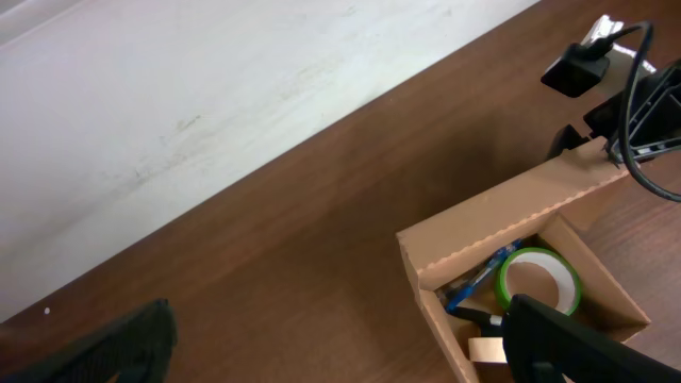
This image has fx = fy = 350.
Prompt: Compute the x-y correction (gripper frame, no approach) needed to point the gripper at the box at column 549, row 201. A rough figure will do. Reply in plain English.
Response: The in-plane displacement from the gripper axis to the box at column 549, row 201 amounts to 197 millimeters right and 79 millimeters down.

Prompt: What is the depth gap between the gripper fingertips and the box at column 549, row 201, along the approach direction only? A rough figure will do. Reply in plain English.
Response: Only counting the approach direction, the box is forward of the fingertip plane by 219 millimeters.

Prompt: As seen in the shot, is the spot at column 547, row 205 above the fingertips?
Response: Yes.

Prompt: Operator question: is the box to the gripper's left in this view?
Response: no

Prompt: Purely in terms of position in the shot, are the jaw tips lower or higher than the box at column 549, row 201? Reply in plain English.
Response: In the shot, the jaw tips appear lower than the box at column 549, row 201.

